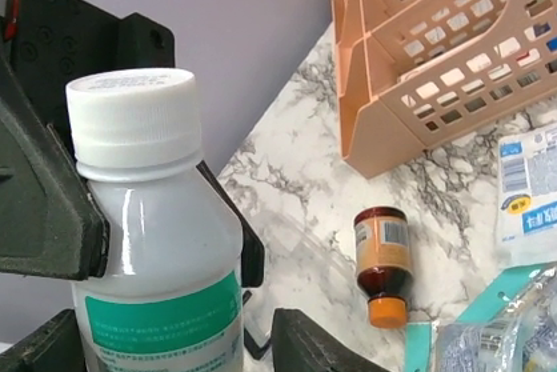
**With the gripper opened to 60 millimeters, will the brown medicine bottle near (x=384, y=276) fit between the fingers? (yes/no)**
yes

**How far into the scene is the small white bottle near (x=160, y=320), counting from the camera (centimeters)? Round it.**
Maybe 11 centimeters.

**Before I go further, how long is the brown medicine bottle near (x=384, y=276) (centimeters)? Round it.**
It's about 10 centimeters long.

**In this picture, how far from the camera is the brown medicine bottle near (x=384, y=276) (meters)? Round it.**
Roughly 0.42 meters from the viewpoint.

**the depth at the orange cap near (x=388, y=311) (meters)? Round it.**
Roughly 0.41 meters.

